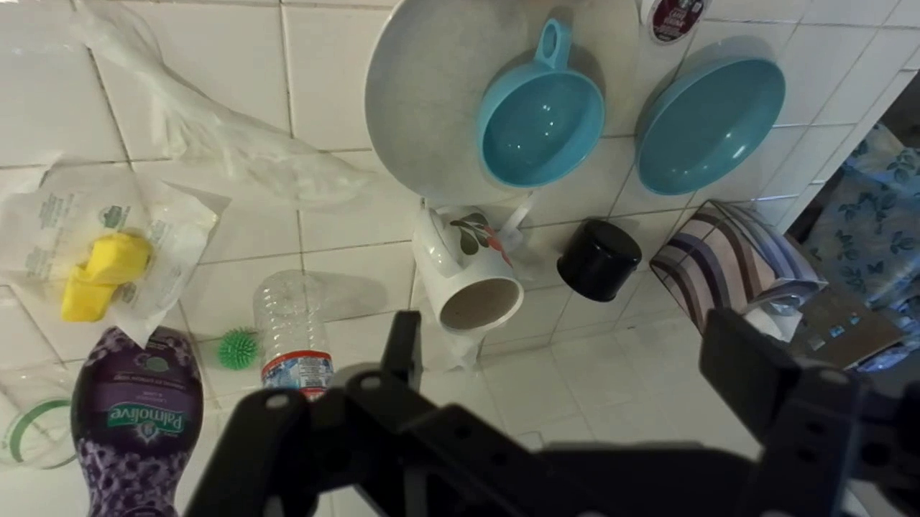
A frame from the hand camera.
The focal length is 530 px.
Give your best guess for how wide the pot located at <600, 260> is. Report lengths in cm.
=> About 7.5 cm.
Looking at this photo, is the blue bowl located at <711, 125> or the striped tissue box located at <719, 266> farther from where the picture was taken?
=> The striped tissue box.
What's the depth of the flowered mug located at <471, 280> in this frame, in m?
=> About 0.436 m.
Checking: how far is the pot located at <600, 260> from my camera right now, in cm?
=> About 54.5 cm.
